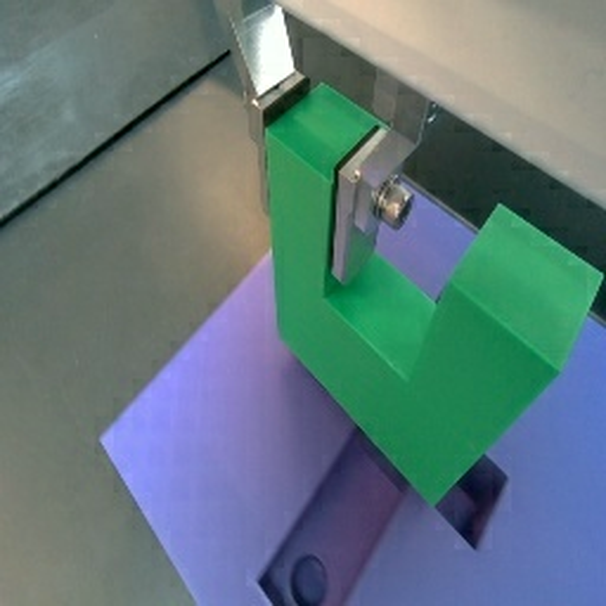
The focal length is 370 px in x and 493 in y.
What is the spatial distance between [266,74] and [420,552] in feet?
0.547

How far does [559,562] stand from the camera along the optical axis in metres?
0.168

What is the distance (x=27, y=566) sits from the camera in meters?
0.220

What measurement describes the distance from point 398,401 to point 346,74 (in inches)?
11.36

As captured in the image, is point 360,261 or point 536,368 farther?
point 360,261

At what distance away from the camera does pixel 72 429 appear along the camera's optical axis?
254 millimetres

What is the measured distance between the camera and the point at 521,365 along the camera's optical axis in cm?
9.2

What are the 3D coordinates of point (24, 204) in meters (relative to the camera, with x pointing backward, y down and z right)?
(-0.340, -0.068, -0.253)

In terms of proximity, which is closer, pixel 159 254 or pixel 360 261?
pixel 360 261

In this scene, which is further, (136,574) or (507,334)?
(136,574)

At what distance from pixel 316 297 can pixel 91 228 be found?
268 millimetres

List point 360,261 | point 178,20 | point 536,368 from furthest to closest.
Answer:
point 178,20 > point 360,261 > point 536,368

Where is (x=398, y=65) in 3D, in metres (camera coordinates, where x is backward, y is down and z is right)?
(-0.077, -0.038, 0.022)

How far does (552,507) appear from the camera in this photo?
17.7 cm

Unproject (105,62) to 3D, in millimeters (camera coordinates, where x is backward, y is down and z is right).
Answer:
(-371, -183, -194)

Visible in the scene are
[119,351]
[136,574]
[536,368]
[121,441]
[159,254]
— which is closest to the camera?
[536,368]

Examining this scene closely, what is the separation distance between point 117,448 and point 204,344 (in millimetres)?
62

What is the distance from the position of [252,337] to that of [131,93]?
284 millimetres

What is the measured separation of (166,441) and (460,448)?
143 mm

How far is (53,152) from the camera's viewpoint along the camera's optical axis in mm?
349

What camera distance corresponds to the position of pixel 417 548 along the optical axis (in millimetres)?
172

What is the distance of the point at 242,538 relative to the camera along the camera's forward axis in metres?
0.175

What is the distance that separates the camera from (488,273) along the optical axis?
0.318 feet
